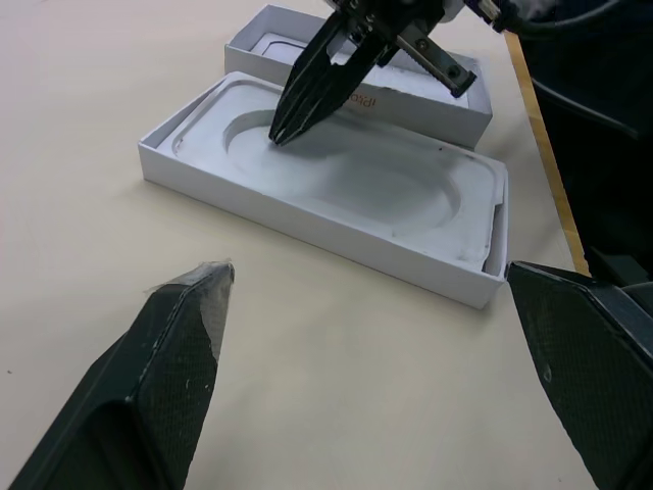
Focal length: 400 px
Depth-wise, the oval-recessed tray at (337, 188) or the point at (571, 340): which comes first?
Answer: The point at (571, 340), I think.
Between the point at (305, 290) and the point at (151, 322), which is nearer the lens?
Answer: It looks like the point at (151, 322) is nearer.
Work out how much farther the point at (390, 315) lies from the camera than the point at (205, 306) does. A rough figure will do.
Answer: Depth difference is 80 mm.
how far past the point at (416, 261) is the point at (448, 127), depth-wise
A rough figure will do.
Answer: About 93 mm further away.
